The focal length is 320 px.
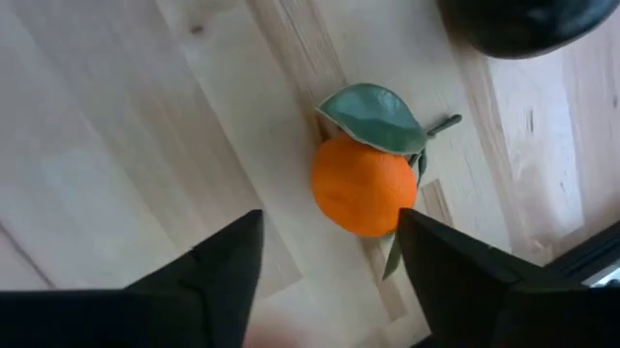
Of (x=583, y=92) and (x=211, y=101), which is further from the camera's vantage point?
(x=583, y=92)

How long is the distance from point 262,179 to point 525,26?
0.121 metres

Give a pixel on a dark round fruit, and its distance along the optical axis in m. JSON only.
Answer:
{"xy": [523, 24], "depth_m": 0.117}

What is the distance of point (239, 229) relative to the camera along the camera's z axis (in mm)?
87

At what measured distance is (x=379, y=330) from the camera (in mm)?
184

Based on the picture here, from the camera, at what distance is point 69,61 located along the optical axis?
0.115m

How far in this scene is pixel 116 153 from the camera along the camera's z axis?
0.416 ft

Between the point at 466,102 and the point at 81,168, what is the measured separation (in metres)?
0.178

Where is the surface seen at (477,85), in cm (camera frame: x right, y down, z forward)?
(8.6, -4.5, 15.9)

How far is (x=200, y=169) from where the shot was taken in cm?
13.7

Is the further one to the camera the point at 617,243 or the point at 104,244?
the point at 617,243

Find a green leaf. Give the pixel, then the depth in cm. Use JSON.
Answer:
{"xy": [376, 116], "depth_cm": 11.7}

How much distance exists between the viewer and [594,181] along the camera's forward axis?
0.645 feet

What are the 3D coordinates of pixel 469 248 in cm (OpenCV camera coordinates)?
(3.8, 1.8, 7.5)

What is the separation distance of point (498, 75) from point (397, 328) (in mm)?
152

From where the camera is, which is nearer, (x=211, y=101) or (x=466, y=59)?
(x=211, y=101)

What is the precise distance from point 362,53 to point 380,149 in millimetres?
52

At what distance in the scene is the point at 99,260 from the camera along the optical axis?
135 mm

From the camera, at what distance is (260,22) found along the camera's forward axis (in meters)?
0.128
